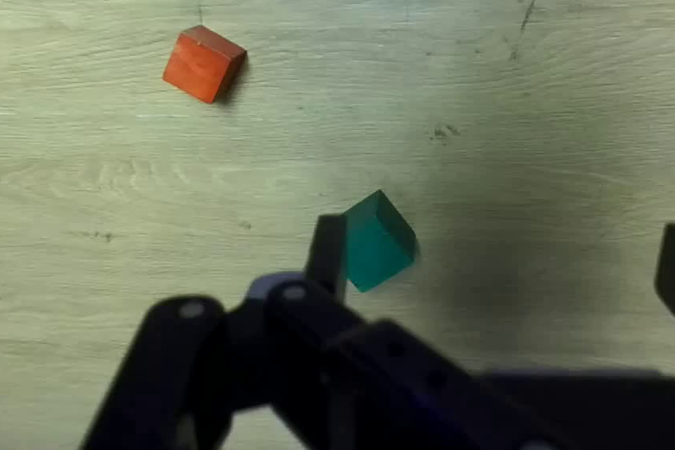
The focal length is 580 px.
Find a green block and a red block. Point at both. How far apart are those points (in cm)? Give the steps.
Green block: pixel (379, 233), depth: about 43.0 cm
Red block: pixel (206, 60), depth: about 40.8 cm
Gap across the image: about 17.3 cm
Depth gap = 43.0 - 40.8 = 2.2 cm
Total distance = sqrt(gap across the image^2 + depth gap^2) = sqrt(17.3^2 + 2.2^2) = 17.4 cm
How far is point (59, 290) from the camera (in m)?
0.530
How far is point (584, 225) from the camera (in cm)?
47.9
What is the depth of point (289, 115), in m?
0.455
